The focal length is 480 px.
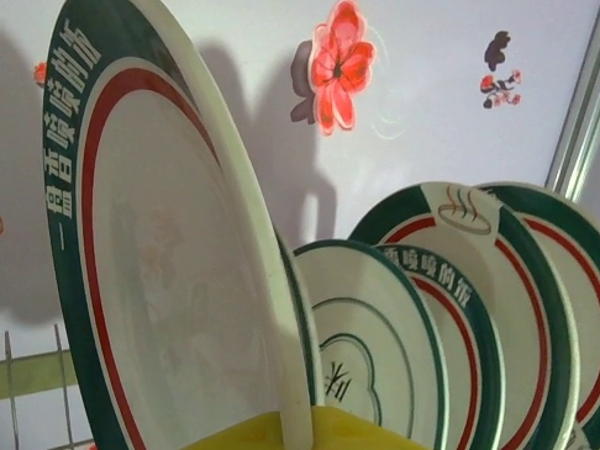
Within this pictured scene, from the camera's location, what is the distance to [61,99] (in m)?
0.169

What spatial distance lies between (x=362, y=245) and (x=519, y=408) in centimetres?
11.5

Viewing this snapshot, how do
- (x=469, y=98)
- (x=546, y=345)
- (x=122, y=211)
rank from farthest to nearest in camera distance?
(x=469, y=98), (x=546, y=345), (x=122, y=211)

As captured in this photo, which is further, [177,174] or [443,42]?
[443,42]

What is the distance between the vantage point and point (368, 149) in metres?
0.509

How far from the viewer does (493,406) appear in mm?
214

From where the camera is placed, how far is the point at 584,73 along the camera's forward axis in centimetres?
60.9

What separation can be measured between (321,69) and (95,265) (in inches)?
12.58

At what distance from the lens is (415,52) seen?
19.52 inches

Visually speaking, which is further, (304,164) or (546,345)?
(304,164)

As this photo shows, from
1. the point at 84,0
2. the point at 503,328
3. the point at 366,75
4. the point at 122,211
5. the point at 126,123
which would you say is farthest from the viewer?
the point at 366,75

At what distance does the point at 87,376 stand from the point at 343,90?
0.355m

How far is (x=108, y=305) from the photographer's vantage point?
20.2 cm

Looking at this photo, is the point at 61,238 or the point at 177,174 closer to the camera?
the point at 177,174

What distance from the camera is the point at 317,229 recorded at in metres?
0.515

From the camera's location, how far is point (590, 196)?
25.19 inches

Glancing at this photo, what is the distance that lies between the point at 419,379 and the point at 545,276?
0.260ft

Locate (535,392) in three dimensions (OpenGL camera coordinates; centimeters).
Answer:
(11.7, -8.4, -23.6)

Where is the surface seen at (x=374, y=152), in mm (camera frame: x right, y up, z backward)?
(79, 77, -515)

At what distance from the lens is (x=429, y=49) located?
1.648ft

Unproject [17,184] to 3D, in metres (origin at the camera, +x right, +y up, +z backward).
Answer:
(-0.218, 0.032, -0.367)

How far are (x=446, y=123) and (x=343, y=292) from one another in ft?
1.121

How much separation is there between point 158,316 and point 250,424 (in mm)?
106
